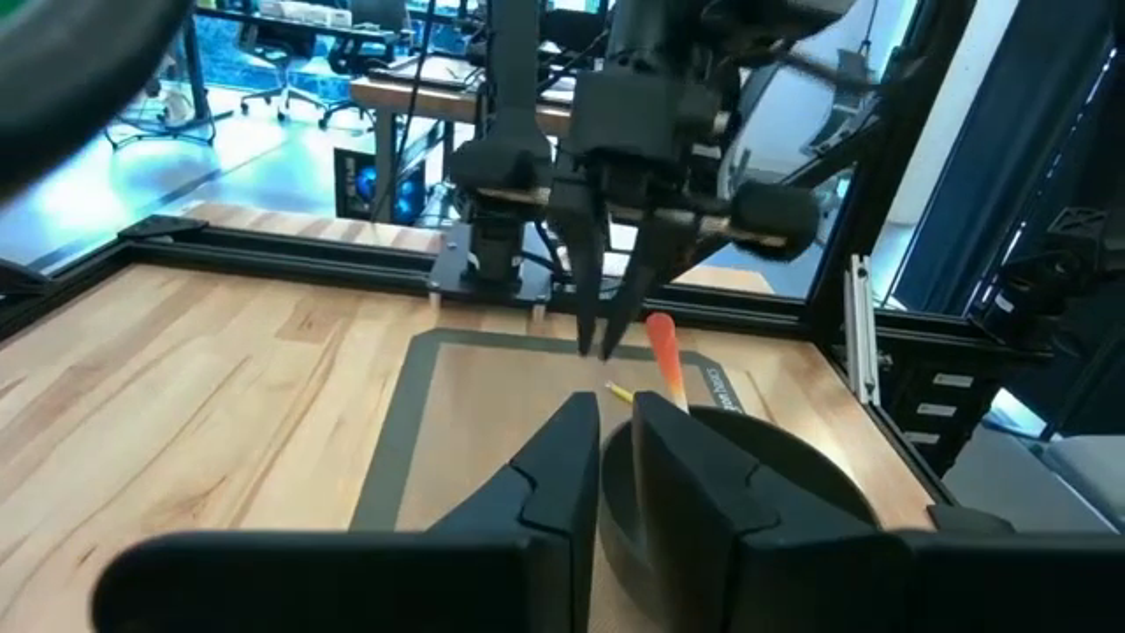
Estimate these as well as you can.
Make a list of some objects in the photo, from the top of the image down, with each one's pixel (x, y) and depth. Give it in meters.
- black office chair: [278, 46], 3.948 m
- wooden desk: [159, 400], 0.406 m
- gray baking mat: [464, 403], 0.453 m

